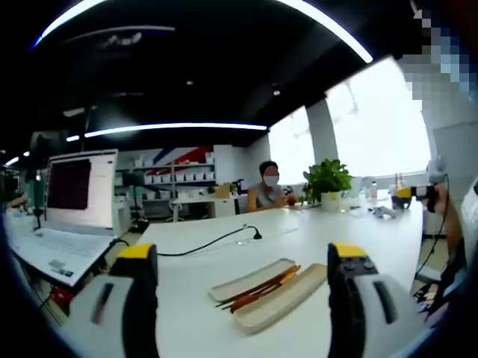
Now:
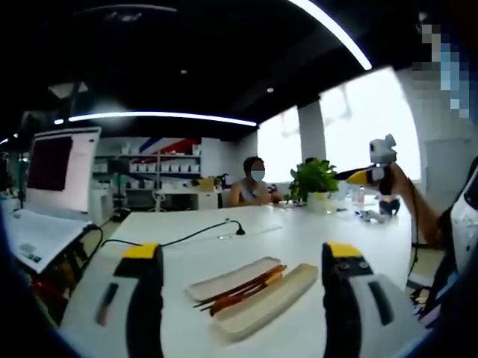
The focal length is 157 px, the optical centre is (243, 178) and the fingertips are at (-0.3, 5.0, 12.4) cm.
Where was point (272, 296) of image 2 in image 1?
[285, 294]
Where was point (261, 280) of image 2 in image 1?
[277, 280]
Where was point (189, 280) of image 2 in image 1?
[211, 284]
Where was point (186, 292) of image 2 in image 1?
[209, 294]
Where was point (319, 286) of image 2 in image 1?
[326, 285]
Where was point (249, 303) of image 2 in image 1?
[264, 301]
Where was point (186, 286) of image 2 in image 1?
[209, 288]
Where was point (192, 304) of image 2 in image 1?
[214, 304]
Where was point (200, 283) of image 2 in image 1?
[220, 285]
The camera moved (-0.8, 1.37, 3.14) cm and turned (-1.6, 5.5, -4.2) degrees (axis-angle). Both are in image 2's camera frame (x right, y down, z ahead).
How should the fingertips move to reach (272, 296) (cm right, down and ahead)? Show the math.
Same point in image 1: (285, 294)
Lens distortion: too large to triangulate
Depth by eye ≈ 22.6 cm
Right of the camera ≈ 5.5 cm
Down from the camera ≈ 22.0 cm
From the fingertips = (right, down, depth) − fingertips = (5.5, 22.0, 22.6) − (-0.3, 5.0, 12.4) = (5.8, 17.0, 10.2) cm
Is that point where the fingertips would close? no
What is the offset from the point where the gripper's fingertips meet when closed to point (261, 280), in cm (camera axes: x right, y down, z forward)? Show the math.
Same point in image 1: (277, 280)
Lens distortion: too large to triangulate
Depth by eye ≈ 28.3 cm
Right of the camera ≈ 4.0 cm
Down from the camera ≈ 22.1 cm
From the fingertips = (right, down, depth) − fingertips = (4.0, 22.1, 28.3) − (-0.3, 5.0, 12.4) = (4.3, 17.1, 15.9) cm
Is that point where the fingertips would close? no
